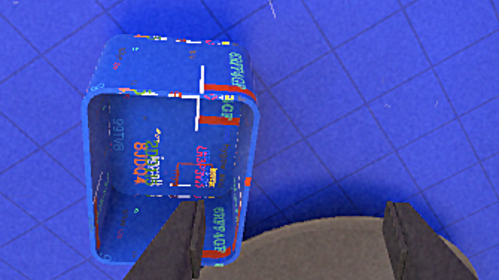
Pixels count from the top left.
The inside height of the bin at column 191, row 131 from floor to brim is 5cm.
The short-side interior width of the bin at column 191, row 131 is 7cm.
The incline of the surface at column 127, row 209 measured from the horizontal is 90 degrees.
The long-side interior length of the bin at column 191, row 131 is 10cm.
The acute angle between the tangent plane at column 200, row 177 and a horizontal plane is 0 degrees.
